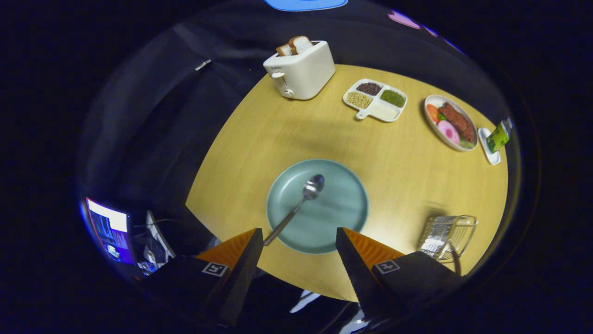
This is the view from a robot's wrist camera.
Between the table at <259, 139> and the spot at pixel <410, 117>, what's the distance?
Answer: About 419mm.
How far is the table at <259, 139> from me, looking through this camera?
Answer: About 408mm.
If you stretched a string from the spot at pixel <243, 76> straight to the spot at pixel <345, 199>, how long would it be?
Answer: About 895mm.
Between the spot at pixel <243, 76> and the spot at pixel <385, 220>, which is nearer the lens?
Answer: The spot at pixel <385, 220>.
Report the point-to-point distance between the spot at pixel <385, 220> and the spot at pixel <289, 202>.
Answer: About 203mm.
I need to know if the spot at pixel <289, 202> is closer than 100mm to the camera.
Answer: No.
